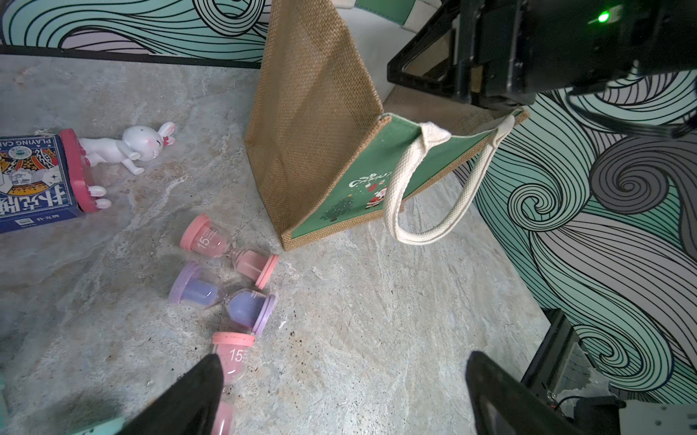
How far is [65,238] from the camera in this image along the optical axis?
9.79 inches

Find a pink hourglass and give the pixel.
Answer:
(232, 362)

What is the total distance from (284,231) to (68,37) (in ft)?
1.28

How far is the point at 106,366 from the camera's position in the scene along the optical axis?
0.23 meters

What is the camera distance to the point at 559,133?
20.30 inches

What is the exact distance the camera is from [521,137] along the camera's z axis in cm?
56.8

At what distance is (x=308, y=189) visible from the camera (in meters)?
0.27

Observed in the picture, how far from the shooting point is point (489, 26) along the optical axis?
163 mm

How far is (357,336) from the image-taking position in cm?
34.1

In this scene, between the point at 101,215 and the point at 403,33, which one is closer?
the point at 101,215

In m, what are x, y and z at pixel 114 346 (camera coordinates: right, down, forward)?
(-0.219, 0.111, 0.233)

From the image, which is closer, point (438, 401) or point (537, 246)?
point (438, 401)

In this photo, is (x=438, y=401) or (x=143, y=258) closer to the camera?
(x=143, y=258)

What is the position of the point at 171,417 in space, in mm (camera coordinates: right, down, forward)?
(-47, 50, 66)

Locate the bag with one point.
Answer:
[351, 188]

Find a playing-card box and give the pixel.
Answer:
(30, 181)

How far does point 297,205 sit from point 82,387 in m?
0.25

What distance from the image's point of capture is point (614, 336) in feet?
1.73

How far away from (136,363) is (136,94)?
1.080ft

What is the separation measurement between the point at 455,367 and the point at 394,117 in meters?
0.39
